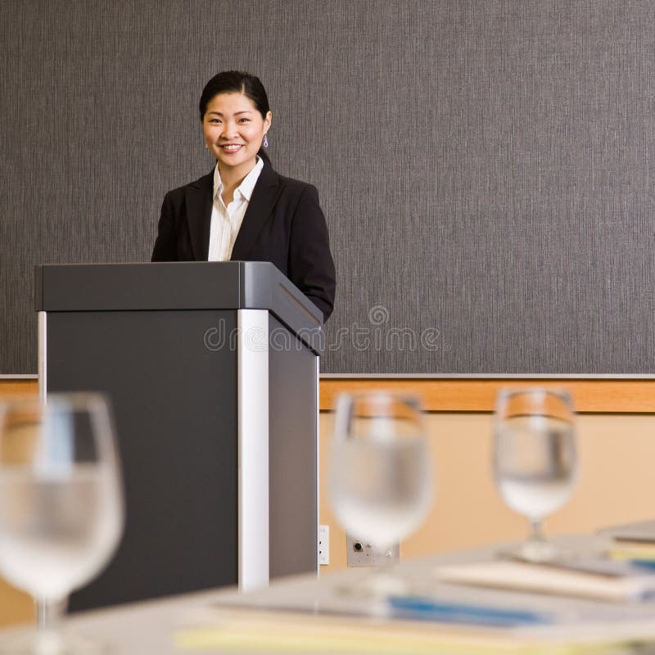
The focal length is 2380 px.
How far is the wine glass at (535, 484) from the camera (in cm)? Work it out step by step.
Endpoints: (535, 387), (535, 559)
Actual span ≈ 19.5 cm
Span in the image = 559 - 387 = 172 px
Depth = focal length · actual span / span in the image = 2380 · 19.5 / 172 = 269.8 cm
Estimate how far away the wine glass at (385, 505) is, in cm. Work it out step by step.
Endpoints: (376, 391), (376, 593)
Actual span ≈ 18.8 cm
Span in the image = 593 - 391 = 202 px
Depth = focal length · actual span / span in the image = 2380 · 18.8 / 202 = 221.5 cm
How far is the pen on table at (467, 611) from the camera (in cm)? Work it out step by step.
Endpoints: (389, 605), (547, 621)
Actual span ≈ 13.2 cm
Span in the image = √((547 - 389)² + (621 - 605)²) = 159 px
Depth = focal length · actual span / span in the image = 2380 · 13.2 / 159 = 197.6 cm
